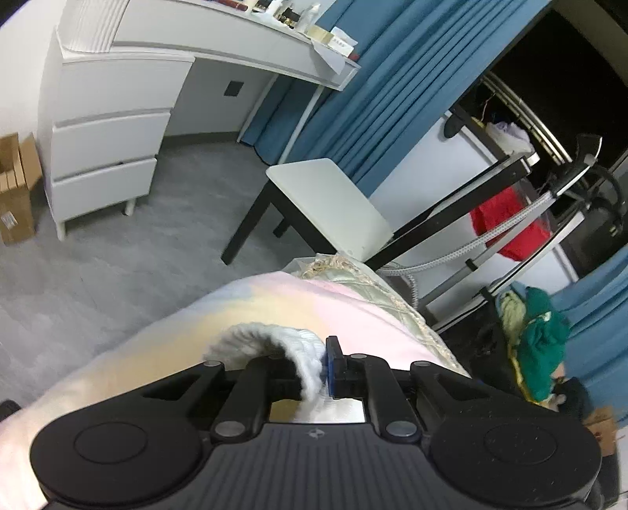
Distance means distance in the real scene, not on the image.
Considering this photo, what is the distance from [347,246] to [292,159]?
91.8cm

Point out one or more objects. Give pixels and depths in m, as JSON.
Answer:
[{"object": "white three-drawer desk", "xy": [106, 130], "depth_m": 0.566}, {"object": "blue pleated curtains", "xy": [393, 86], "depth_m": 1.140}]

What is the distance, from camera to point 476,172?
117.9 centimetres

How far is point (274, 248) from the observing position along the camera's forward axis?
4.198 ft

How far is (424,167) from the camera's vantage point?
1.314 meters

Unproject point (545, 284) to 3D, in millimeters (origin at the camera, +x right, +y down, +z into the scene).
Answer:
(1149, 53, 1146)

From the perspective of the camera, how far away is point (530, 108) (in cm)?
116.7

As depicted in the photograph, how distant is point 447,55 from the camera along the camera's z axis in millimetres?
949

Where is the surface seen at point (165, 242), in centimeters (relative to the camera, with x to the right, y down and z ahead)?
(-55.9, -11.8, 98.2)

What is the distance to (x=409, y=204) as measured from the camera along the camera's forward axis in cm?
141.3

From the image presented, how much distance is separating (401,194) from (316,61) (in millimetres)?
786

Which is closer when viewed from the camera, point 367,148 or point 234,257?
point 234,257

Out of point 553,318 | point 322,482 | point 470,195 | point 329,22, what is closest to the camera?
point 322,482

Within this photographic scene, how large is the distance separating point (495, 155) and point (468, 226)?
0.379 m

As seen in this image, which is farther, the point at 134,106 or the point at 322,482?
the point at 134,106

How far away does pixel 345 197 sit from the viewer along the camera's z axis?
0.966m

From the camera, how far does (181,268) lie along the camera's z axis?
0.968m

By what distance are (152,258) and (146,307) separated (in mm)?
192
